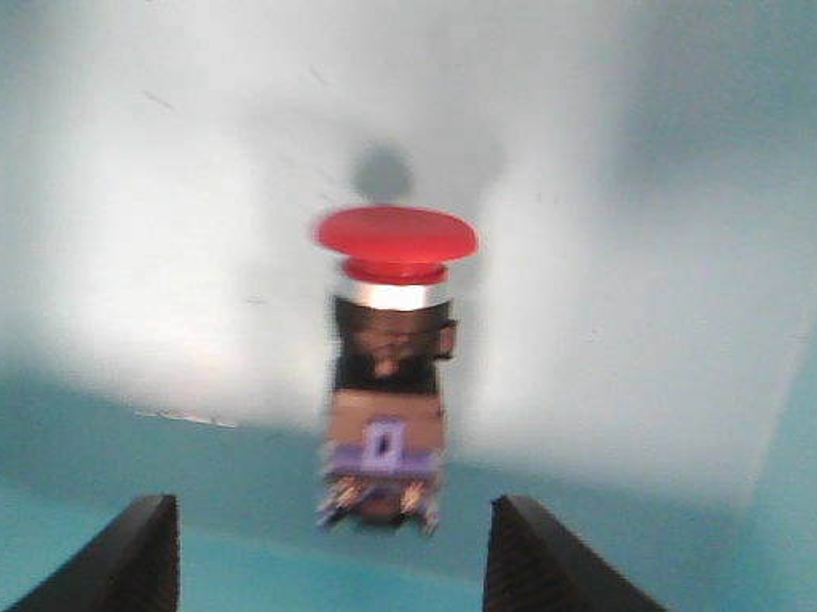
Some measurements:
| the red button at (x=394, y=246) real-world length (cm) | 3 |
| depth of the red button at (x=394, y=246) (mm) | 173 |
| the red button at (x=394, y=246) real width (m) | 0.02 |
